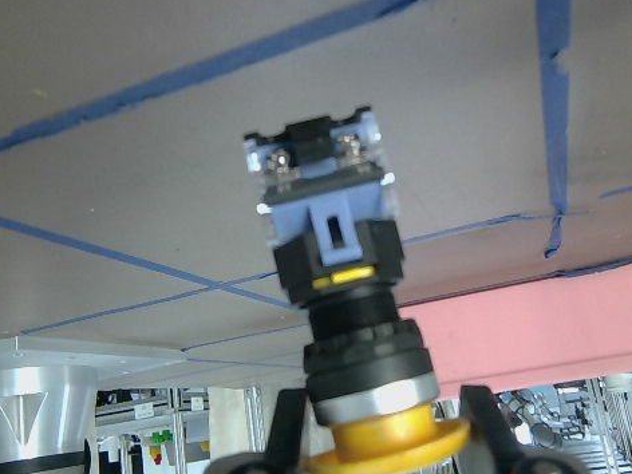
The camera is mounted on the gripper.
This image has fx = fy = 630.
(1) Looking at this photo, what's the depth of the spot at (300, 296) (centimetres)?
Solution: approx. 12.8 cm
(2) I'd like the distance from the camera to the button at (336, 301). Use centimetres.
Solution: approx. 12.8 cm
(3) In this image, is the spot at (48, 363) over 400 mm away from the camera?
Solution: yes
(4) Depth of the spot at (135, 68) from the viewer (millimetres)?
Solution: approx. 186 mm
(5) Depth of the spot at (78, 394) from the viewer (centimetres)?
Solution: approx. 64.4 cm
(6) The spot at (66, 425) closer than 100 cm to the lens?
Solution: yes
